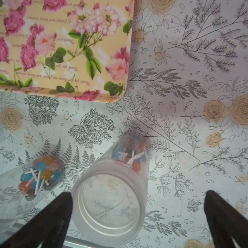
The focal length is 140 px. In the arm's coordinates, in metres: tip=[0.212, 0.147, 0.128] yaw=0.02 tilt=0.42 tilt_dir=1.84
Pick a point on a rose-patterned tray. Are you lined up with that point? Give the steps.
Rose-patterned tray: at (38, 42)
Going straight down, the gripper lands at: (140, 190)
Offset right in the picture ≈ -0.164 m
Offset up in the picture ≈ 0.152 m
Picture right, in the arm's axes = (cos(yaw), sin(yaw)) = (cos(0.02), sin(0.02)) = (1.000, 0.020)
Picture up, in the arm's axes = (-sin(yaw), cos(yaw)) = (-0.020, 1.000)
Move = offset right × picture right + offset up × picture up = -0.164 × (1.000, 0.020) + 0.152 × (-0.020, 1.000) = (-0.167, 0.149) m
New position = tip + move = (0.212, 0.147) + (-0.167, 0.149) = (0.045, 0.296) m
Distance to move = √((-0.167)² + 0.149²) = 0.224 m
Lined up (within 0.02 m)? 0.224 ≥ 0.02, so no
